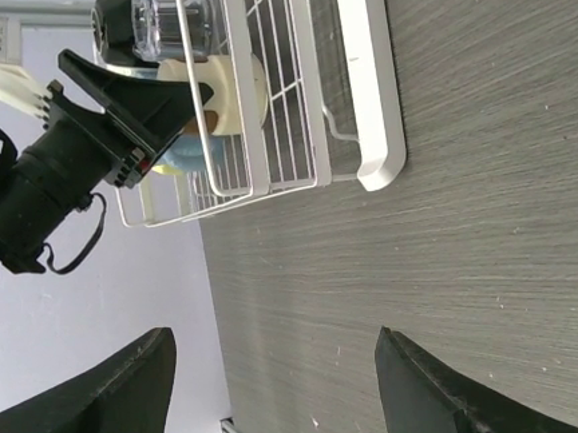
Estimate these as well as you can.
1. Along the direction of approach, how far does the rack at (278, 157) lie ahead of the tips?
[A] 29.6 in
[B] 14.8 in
B
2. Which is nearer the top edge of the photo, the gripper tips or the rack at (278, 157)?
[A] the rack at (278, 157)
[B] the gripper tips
A
